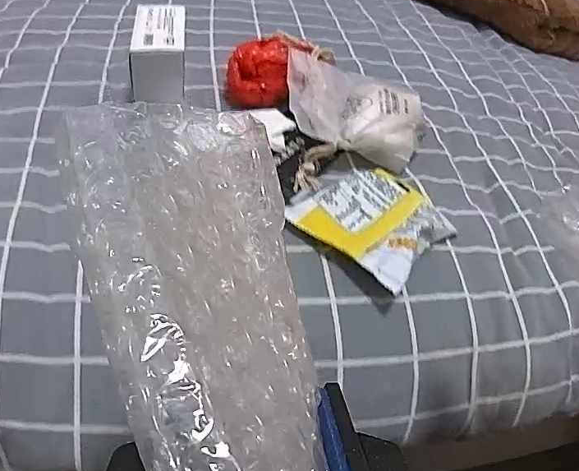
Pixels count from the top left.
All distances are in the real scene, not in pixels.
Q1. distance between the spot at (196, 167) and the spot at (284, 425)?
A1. Straight line: 6.1cm.

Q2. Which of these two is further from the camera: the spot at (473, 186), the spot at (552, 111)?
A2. The spot at (552, 111), it's more distant.

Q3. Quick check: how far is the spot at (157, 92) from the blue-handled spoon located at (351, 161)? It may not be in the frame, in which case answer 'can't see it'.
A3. can't see it

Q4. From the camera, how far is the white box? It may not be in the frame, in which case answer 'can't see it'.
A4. Roughly 33.7cm.

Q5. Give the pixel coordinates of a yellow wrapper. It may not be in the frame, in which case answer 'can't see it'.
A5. (360, 217)

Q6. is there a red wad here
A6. Yes

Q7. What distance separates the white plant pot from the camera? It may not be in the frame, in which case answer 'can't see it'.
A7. can't see it

